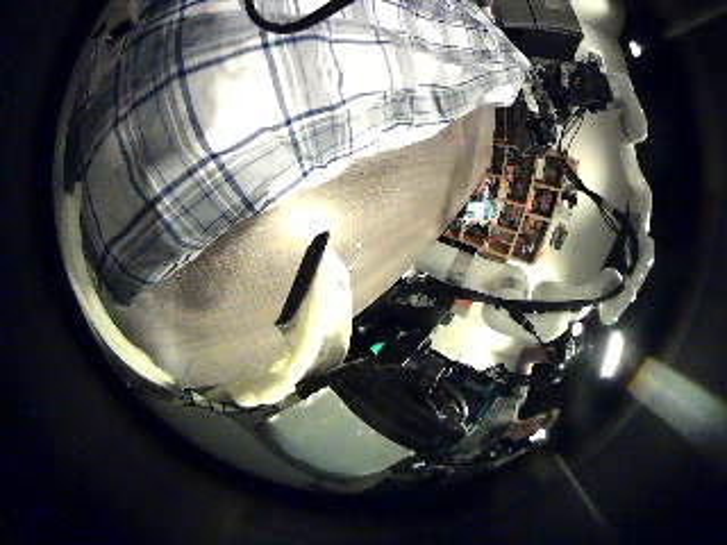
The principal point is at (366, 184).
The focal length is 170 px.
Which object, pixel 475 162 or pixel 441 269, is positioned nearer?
pixel 441 269

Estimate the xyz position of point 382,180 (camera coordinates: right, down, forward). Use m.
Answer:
(0.016, -0.003, 0.168)

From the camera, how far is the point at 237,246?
0.086 metres

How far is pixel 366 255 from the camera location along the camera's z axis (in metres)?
0.178

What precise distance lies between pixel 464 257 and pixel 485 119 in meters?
0.437

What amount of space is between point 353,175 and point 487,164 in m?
0.744

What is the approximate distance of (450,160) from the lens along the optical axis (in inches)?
11.50

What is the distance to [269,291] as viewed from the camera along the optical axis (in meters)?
0.105

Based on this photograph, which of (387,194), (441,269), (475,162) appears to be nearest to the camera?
(387,194)

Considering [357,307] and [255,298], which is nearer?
[255,298]

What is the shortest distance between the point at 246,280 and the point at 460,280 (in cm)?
43.1

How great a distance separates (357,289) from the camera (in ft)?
0.597

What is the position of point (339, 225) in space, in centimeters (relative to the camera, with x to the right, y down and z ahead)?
(-2.2, 3.6, 14.2)

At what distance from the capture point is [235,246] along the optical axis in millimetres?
85

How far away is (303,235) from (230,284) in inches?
2.53

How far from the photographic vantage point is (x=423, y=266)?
41.7 cm

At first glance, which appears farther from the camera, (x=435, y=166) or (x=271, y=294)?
(x=435, y=166)

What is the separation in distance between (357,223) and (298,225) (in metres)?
0.058

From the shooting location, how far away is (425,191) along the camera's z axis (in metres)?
0.244

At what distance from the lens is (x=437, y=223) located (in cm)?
31.2

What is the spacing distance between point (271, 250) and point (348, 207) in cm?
7.0

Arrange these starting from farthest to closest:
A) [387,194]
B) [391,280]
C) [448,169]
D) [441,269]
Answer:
[441,269] → [448,169] → [391,280] → [387,194]

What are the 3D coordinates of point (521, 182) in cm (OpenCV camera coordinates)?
(198.8, -1.3, 171.7)
